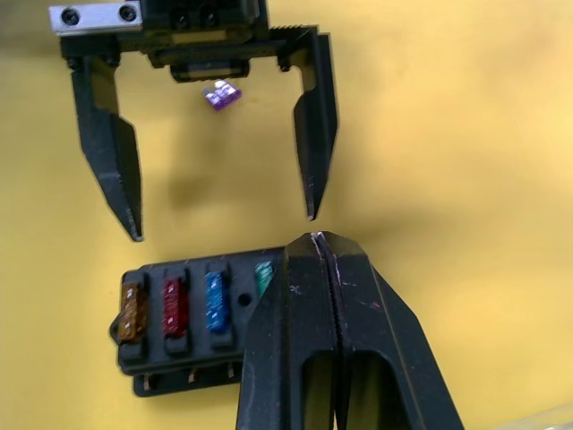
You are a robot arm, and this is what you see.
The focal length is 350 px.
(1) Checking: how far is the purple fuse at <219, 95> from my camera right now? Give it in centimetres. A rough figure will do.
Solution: 19
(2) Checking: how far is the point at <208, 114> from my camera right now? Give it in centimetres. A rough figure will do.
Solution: 19
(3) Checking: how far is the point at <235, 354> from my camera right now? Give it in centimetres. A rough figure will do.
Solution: 12
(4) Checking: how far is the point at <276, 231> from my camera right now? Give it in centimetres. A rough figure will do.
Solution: 16
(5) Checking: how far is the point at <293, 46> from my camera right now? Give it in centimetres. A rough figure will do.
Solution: 15
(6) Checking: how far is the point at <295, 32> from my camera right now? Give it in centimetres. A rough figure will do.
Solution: 15
